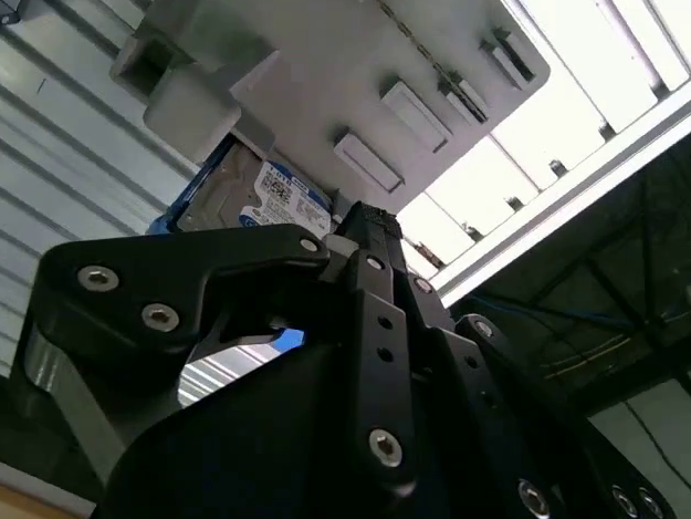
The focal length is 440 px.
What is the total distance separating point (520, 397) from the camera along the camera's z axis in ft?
0.334

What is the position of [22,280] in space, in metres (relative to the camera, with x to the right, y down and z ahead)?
(-0.296, 0.019, 0.395)

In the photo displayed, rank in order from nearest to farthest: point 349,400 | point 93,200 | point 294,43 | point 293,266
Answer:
point 349,400 → point 293,266 → point 294,43 → point 93,200

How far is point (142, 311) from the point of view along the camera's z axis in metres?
0.070

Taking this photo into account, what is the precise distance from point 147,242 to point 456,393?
2.59 inches

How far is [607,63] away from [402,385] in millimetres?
311

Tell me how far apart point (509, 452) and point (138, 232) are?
362 mm

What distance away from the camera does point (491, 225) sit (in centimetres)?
35.9

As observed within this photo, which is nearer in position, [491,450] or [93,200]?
[491,450]

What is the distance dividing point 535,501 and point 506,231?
320 mm

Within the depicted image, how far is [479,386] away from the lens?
0.087 meters

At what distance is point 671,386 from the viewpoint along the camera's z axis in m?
1.502

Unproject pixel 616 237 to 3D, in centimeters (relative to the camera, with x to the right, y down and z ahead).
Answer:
(78.6, -6.4, 126.9)

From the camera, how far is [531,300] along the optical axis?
139.6 centimetres

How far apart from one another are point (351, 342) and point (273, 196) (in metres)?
0.195

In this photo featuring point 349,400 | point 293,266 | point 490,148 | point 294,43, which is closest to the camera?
point 349,400

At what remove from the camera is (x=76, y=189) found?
0.346 meters

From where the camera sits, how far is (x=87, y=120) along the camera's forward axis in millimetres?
315

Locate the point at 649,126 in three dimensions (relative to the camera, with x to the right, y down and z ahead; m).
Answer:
(0.218, -0.095, 0.313)

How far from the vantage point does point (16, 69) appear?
0.297 meters

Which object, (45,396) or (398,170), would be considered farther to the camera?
(398,170)

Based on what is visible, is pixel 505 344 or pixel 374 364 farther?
pixel 505 344

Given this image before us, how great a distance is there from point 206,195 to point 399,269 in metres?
0.125
